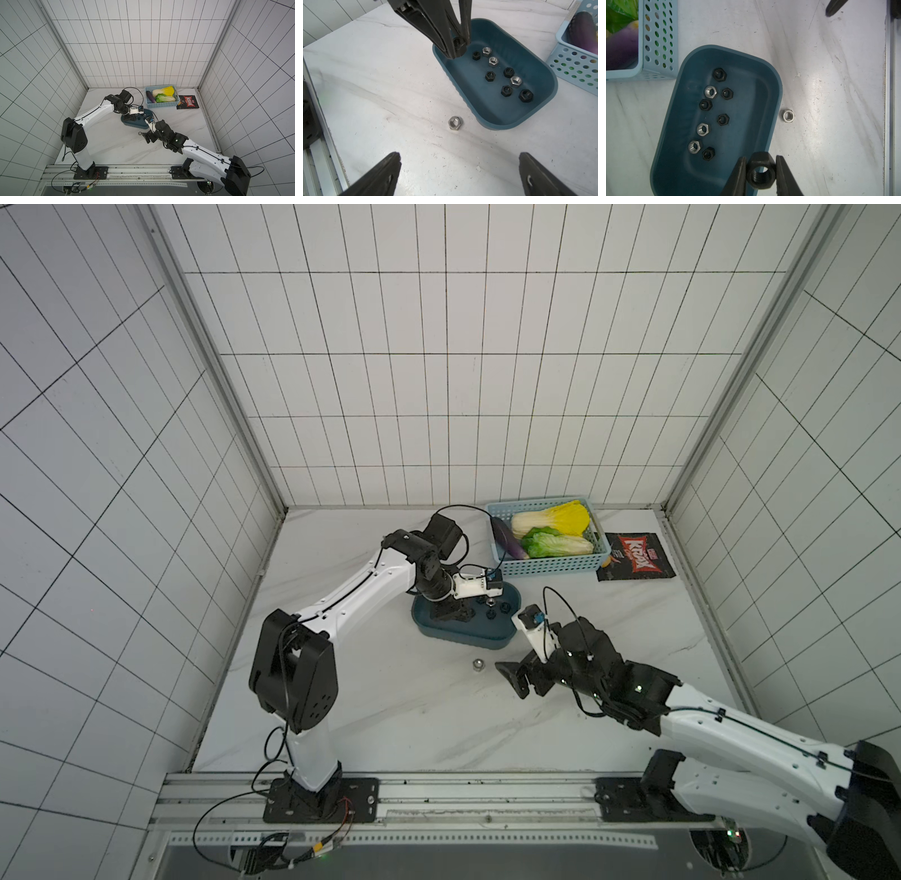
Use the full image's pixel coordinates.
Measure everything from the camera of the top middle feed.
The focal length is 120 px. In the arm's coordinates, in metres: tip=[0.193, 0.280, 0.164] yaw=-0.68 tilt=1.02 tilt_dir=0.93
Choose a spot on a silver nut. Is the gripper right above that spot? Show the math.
Silver nut: at (455, 122)
Where the gripper would land: (465, 166)
Error right in the image: about -0.020 m
Error up in the image: about 0.073 m
Image right, in the arm's axes = (cos(yaw), sin(yaw)) = (cos(-0.68), sin(-0.68)) = (0.778, -0.629)
Image up, in the arm's axes = (-sin(yaw), cos(yaw)) = (0.629, 0.778)
Move = error right * image right + error up * image up = -0.020 * (0.778, -0.629) + 0.073 * (0.629, 0.778) = (0.030, 0.069) m
New position = tip + move = (0.193, 0.280) + (0.030, 0.069) = (0.223, 0.349) m
Length of the move = sqrt(0.030^2 + 0.069^2) = 0.075 m
Lined up (within 0.02 m)? 0.075 >= 0.02, so no
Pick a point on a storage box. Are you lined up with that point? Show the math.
Storage box: at (553, 85)
Where the gripper would land: (465, 166)
Error right in the image: about 0.155 m
Error up in the image: about 0.110 m
Image right, in the arm's axes = (cos(yaw), sin(yaw)) = (cos(-0.68), sin(-0.68)) = (0.778, -0.629)
Image up, in the arm's axes = (-sin(yaw), cos(yaw)) = (0.629, 0.778)
Move = error right * image right + error up * image up = 0.155 * (0.778, -0.629) + 0.110 * (0.629, 0.778) = (0.190, -0.012) m
New position = tip + move = (0.193, 0.280) + (0.190, -0.012) = (0.383, 0.268) m
Length of the move = sqrt(0.190^2 + (-0.012)^2) = 0.190 m
Lined up (within 0.02 m)? 0.190 >= 0.02, so no
